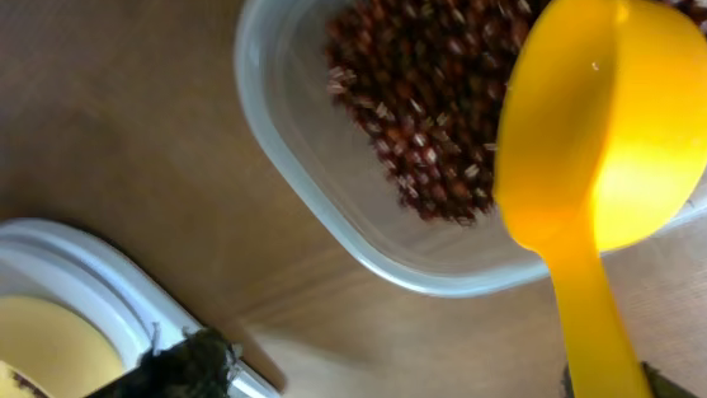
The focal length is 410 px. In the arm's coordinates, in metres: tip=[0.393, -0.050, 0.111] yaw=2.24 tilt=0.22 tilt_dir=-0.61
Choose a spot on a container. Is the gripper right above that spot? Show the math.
Container: pixel (357, 201)
Spot straight below the gripper: (444, 203)
Offset right in the picture: about -0.049 m
Offset up in the picture: about -0.025 m
Picture right, in the arm's axes = (cos(yaw), sin(yaw)) = (cos(2.24), sin(2.24)) = (-0.620, 0.784)
Picture up, in the arm's axes = (-sin(yaw), cos(yaw)) = (-0.784, -0.620)
Move = offset right * picture right + offset up * picture up = -0.049 * (-0.620, 0.784) + (-0.025) * (-0.784, -0.620) = (0.050, -0.023) m
Target = tip + move = (0.393, -0.050) + (0.050, -0.023) = (0.443, -0.073) m
Length of the move = sqrt(0.050^2 + (-0.023)^2) = 0.055 m
Lined up (within 0.02 m)? 0.055 >= 0.02, so no
